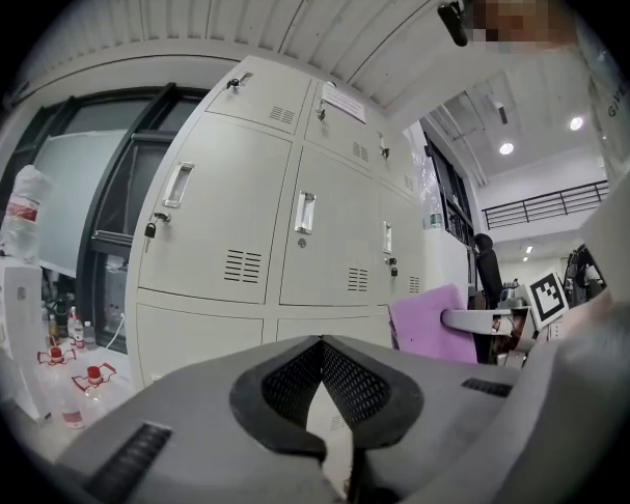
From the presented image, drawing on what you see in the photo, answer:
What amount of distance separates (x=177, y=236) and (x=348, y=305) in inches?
16.59

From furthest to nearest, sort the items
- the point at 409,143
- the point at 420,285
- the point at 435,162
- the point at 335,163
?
the point at 435,162
the point at 409,143
the point at 420,285
the point at 335,163

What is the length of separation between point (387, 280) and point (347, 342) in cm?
43.5

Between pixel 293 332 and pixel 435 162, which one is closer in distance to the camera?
pixel 293 332

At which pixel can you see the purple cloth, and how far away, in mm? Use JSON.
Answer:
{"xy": [431, 323], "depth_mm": 189}

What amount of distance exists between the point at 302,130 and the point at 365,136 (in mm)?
292

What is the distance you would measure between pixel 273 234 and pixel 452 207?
12.720 feet

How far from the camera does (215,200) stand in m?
0.29

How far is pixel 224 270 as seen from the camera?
28.5 centimetres

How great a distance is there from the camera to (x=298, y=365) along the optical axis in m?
0.08

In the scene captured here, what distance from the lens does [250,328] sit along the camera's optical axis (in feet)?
0.95

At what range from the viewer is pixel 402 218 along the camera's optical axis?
0.55 meters

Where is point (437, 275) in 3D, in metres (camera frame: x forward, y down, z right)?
(0.557, 0.098, 0.519)

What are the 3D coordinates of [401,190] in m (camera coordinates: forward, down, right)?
(0.579, -0.260, 0.358)

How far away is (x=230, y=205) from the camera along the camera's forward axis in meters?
0.30

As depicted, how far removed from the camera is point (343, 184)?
442mm

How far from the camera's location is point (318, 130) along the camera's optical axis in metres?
0.43

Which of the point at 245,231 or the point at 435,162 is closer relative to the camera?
the point at 245,231
